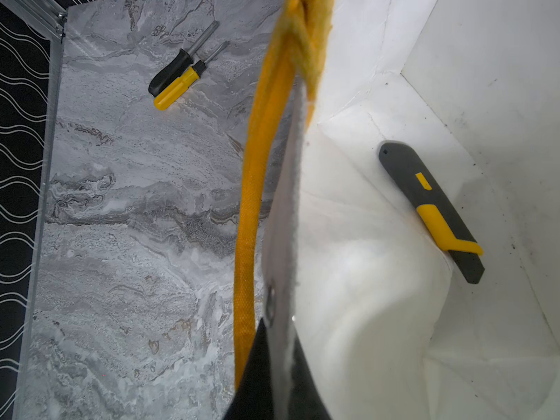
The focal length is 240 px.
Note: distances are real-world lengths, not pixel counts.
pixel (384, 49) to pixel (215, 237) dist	269 mm
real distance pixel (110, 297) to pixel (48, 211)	167 mm
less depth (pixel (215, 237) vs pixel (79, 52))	Pixel (215, 237)
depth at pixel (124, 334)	299 mm
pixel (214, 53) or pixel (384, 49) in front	Pixel (384, 49)
